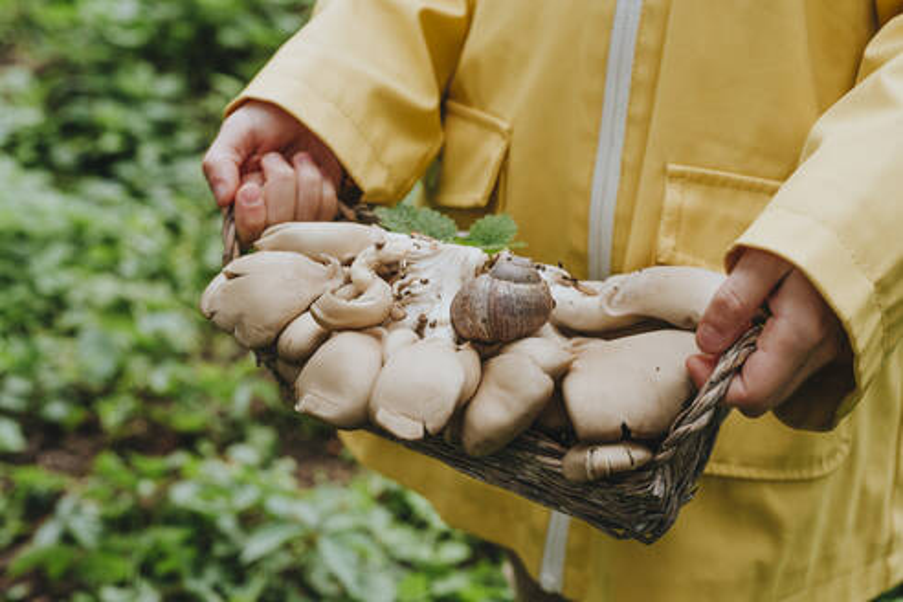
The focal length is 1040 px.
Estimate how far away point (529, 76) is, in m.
0.539
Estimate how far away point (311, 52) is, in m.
0.557
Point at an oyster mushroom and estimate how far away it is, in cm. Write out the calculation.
Pixel: (632, 298)
Edge pixels: (555, 303), (716, 289)
Size in pixels = √((716 − 555)² + (303 − 289)²) = 162 px
Actual size ≈ 7.3 cm
Distance = focal length × actual size ÷ size in pixels = 1040 × 7.3 ÷ 162 = 46.9 cm
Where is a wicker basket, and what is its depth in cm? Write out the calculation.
Pixel: (546, 454)
Edge pixels: (259, 362), (696, 476)
Size in pixels = √((696 − 259)² + (476 − 362)²) = 452 px
Actual size ≈ 18.8 cm
Distance = focal length × actual size ÷ size in pixels = 1040 × 18.8 ÷ 452 = 43.3 cm
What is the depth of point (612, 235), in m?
0.533
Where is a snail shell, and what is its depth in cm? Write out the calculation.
Pixel: (501, 303)
Edge pixels: (454, 325), (544, 283)
Size in pixels = √((544 − 454)² + (325 − 283)²) = 99 px
Actual size ≈ 4.4 cm
Distance = focal length × actual size ÷ size in pixels = 1040 × 4.4 ÷ 99 = 46.2 cm
